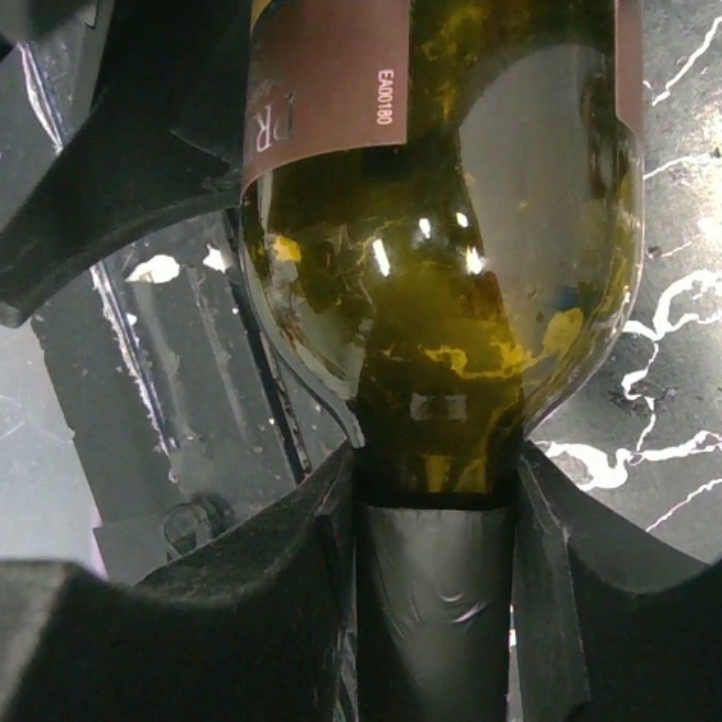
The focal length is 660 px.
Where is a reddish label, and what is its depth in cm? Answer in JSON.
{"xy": [327, 38], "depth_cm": 9.6}
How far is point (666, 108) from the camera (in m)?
0.24
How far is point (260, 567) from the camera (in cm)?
7.5
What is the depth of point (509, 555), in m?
0.11
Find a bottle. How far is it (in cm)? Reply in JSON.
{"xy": [444, 186], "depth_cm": 9.4}
